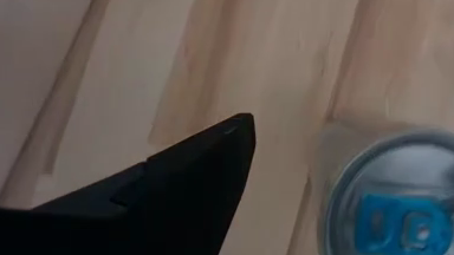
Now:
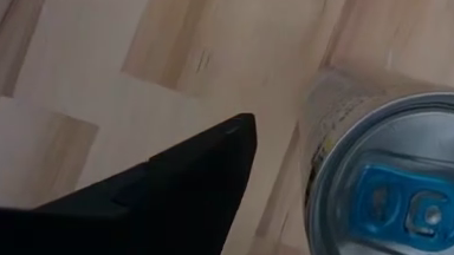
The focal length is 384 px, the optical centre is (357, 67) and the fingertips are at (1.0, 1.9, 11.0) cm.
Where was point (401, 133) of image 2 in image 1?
[390, 166]
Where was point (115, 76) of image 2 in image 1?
[142, 147]
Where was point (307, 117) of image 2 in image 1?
[317, 165]
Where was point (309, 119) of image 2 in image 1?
[318, 167]
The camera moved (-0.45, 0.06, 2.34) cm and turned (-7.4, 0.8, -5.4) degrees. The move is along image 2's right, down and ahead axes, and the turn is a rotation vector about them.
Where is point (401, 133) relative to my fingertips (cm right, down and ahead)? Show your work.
Same point in image 1: (390, 166)
Lens distortion: small
With the camera's turn undone = (390, 166) rotated by (7.4, -0.8, 5.4) degrees = (377, 117)
Parallax in x = 377 − 401 = -24 px
Pixels from centre = 377 − 357 = 20 px
Depth = (focal length × move right − pixels from centre × move ahead) ÷ parallax = (384 × (-0.45) − 20 × 2.34) ÷ (-24) = (-172.8 − 46.8) ÷ (-24) = -219.6 ÷ (-24) = 9.2 cm
Right of the camera = (x − centre x) × depth ÷ focal length = (401 − 357) × 9.2 ÷ 384 = 1.1 cm
Down from the camera = (y − centre y) × depth ÷ focal length = (133 − 67) × 9.2 ÷ 384 = 1.6 cm
From the fingertips = (right, down, depth) − fingertips = (1.1, 1.6, 9.2) − (1.0, 1.9, 11.0) = (0.1, -0.3, -1.8) cm
Between the fingers? yes
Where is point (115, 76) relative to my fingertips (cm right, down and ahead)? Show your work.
Same point in image 1: (142, 147)
Lens distortion: small
With the camera's turn undone = (142, 147) rotated by (7.4, -0.8, 5.4) degrees = (134, 76)
Parallax in x = 134 − 115 = 19 px
Pixels from centre = 134 − 357 = -223 px
Depth = (focal length × move right − pixels from centre × move ahead) ÷ parallax = (384 × (-0.45) − (-223) × 2.34) ÷ 19 = (-172.8 − (-521.82)) ÷ 19 = 349.02 ÷ 19 = 18.4 cm
Right of the camera = (x − centre x) × depth ÷ focal length = (115 − 357) × 18.4 ÷ 384 = -11.6 cm
Down from the camera = (y − centre y) × depth ÷ focal length = (76 − 67) × 18.4 ÷ 384 = 0.4 cm
From the fingertips = (right, down, depth) − fingertips = (-11.6, 0.4, 18.4) − (1.0, 1.9, 11.0) = (-12.6, -1.5, 7.4) cm
Between the fingers? no
